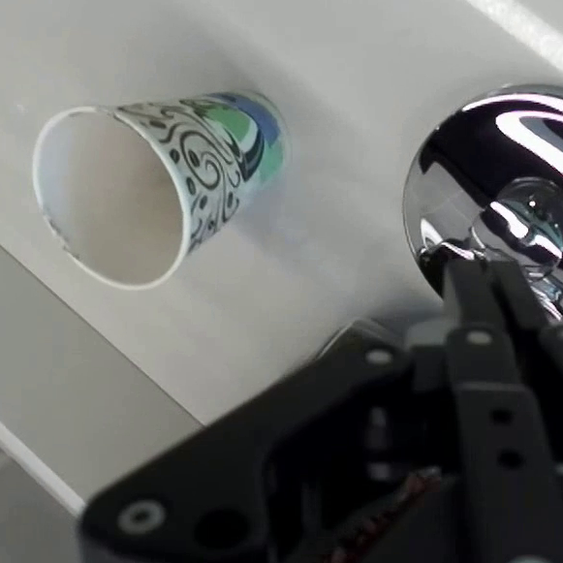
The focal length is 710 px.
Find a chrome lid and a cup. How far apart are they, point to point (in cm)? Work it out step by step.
Chrome lid: pixel (534, 189), depth ≈ 33.9 cm
Cup: pixel (129, 184), depth ≈ 36.8 cm
Gap in the image plane ≈ 20.2 cm
Depth gap = 36.8 - 33.9 = 2.9 cm
Distance = sqrt(gap in the image plane^2 + depth gap^2) = sqrt(20.2^2 + 2.9^2) = 20.4 cm
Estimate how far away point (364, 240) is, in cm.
40.8
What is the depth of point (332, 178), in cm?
40.3
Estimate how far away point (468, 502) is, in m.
0.080
